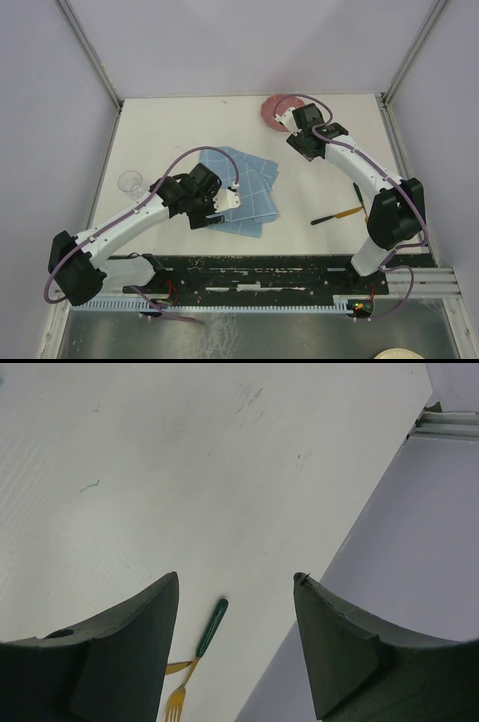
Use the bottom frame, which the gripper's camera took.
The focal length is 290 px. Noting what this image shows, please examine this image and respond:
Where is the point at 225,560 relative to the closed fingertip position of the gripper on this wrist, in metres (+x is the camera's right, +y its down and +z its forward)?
(-0.015, 0.004, 0.200)

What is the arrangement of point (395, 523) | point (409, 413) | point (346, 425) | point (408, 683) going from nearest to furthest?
point (408, 683)
point (346, 425)
point (409, 413)
point (395, 523)

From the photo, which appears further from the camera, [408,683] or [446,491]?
[446,491]

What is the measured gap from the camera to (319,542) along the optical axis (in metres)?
0.45

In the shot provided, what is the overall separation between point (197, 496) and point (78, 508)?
109 millimetres

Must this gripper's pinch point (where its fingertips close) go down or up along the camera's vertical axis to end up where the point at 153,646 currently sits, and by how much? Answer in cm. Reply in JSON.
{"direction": "down", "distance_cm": 2.1}

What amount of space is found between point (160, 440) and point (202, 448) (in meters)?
0.04

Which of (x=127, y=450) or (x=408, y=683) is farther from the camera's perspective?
(x=127, y=450)

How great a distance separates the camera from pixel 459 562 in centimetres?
42.9

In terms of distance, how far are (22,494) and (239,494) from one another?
19.6cm

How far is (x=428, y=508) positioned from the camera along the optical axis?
486 millimetres

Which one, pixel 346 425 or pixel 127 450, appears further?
pixel 346 425

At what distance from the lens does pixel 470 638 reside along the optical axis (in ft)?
1.28

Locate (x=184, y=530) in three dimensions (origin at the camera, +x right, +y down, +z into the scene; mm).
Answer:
(-57, -14, 303)

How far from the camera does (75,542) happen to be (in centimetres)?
24.7

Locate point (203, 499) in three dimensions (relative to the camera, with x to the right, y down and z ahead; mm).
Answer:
(-37, -46, 303)

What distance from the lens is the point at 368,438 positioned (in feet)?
1.39

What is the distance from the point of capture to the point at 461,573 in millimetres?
423

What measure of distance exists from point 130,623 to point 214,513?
24.0 cm

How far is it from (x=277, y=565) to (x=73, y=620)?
0.25 m

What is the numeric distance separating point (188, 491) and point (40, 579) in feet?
0.49

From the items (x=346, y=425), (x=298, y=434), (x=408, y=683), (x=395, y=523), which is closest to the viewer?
(x=408, y=683)

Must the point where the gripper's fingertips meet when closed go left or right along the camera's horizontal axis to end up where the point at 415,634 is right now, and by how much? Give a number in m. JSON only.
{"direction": "right", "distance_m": 0.047}

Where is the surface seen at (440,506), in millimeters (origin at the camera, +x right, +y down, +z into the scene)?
(331, -61, 476)

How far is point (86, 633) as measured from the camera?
0.243ft

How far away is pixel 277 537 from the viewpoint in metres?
0.39

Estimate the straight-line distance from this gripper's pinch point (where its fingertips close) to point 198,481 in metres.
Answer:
0.17
